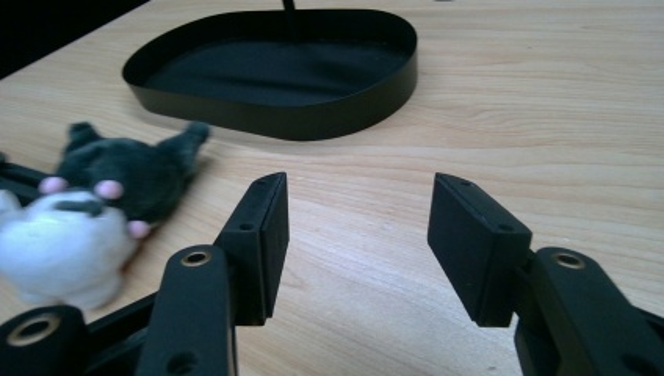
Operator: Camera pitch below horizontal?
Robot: roughly 45°
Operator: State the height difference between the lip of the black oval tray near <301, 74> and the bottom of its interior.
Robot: roughly 2.7 centimetres
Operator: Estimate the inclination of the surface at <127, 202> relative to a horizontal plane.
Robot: roughly 82°
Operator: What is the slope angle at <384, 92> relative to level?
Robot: roughly 89°
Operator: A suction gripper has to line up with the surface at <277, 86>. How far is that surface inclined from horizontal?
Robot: roughly 0°
